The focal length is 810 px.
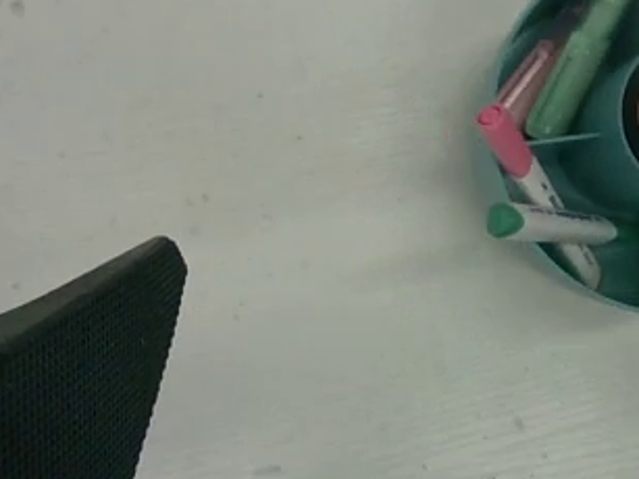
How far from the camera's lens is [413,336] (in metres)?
0.396

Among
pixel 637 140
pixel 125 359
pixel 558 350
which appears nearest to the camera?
pixel 125 359

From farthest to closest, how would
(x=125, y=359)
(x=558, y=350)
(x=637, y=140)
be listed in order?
(x=558, y=350), (x=637, y=140), (x=125, y=359)

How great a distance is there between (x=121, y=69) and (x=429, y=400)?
217 millimetres

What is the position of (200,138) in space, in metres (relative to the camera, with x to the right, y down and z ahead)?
(-0.056, -0.049, 0.403)

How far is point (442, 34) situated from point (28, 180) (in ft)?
0.687

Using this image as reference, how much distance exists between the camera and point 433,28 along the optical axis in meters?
0.396

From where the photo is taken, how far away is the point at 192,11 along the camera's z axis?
0.404m

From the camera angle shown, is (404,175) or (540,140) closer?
(540,140)

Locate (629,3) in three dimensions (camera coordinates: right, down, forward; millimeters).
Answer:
(122, -93, 300)

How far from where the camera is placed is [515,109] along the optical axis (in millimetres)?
319

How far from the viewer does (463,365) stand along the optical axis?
395 mm

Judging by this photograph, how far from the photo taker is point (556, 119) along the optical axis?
0.309 meters

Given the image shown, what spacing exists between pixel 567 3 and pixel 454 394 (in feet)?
0.630

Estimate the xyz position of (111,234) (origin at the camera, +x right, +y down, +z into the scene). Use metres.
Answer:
(-0.096, -0.003, 0.405)

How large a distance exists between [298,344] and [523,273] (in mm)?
114

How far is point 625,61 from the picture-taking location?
1.012 ft

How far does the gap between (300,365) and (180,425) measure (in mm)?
61

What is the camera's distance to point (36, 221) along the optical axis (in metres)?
0.407

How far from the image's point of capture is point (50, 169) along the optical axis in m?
0.407

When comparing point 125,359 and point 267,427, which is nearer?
point 125,359

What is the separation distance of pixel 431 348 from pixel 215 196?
0.127 meters

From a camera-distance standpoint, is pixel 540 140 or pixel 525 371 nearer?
pixel 540 140
